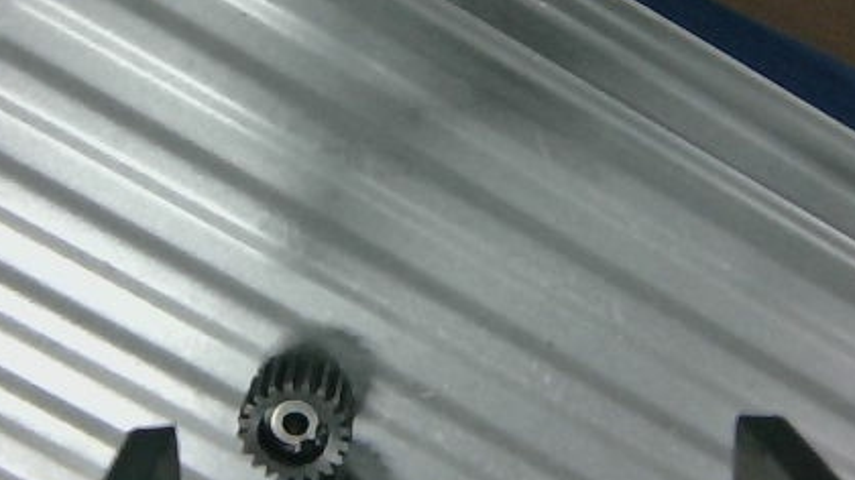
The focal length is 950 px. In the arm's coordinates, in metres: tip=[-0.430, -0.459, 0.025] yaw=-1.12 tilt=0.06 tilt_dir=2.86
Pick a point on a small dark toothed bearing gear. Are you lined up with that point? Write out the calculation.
Small dark toothed bearing gear: at (298, 411)
Going straight down, the gripper lands at: (446, 381)
Gap right in the picture ≈ -0.028 m
Gap up in the picture ≈ -0.003 m
Picture right, in the arm's axes = (cos(yaw), sin(yaw)) = (cos(-1.12), sin(-1.12)) = (0.436, -0.900)
Picture up, in the arm's axes = (-sin(yaw), cos(yaw)) = (0.900, 0.436)
Move = gap right × picture right + gap up × picture up = -0.028 × (0.436, -0.900) + (-0.003) × (0.900, 0.436) = (-0.015, 0.024) m
Goal = tip + move = (-0.430, -0.459) + (-0.015, 0.024) = (-0.445, -0.435) m
Distance to move = √((-0.015)² + 0.024²) = 0.028 m
Lined up (within 0.02 m)? 0.028 ≥ 0.02, so no
